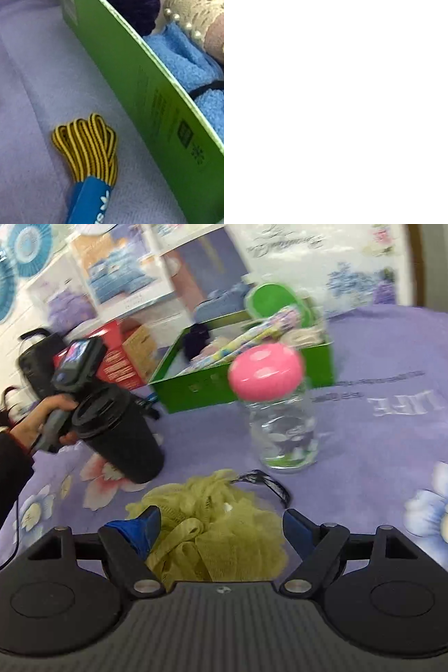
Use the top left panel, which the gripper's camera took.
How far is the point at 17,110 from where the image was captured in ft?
0.616

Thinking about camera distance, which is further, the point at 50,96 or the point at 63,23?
the point at 63,23

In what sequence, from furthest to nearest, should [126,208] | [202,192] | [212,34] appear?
[212,34] > [126,208] > [202,192]

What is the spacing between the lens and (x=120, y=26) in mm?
147

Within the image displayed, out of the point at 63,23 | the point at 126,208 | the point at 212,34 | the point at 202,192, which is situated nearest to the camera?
the point at 202,192

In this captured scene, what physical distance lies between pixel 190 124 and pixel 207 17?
9.7 cm

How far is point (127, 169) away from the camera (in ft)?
0.546

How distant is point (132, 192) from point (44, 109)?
0.078 meters

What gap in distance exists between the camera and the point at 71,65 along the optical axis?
21.4 centimetres

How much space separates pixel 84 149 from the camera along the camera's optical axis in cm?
16.4

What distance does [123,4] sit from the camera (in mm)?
188

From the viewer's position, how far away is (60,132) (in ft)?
0.564

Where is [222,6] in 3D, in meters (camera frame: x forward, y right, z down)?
(0.184, 0.076, -0.074)

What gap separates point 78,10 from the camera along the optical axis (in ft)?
0.653

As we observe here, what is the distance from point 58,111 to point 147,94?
0.213 ft

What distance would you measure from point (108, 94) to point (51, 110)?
0.128 ft

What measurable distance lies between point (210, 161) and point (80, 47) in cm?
14.7

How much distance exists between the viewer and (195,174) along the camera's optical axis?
0.128 metres

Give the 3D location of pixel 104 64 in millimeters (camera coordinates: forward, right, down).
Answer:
(196, -4, -32)

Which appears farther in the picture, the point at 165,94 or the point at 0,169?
the point at 0,169

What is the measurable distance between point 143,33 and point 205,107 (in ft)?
0.252

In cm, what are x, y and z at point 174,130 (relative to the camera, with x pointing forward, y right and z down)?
(13.6, 2.9, 0.8)

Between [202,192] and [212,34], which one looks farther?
[212,34]
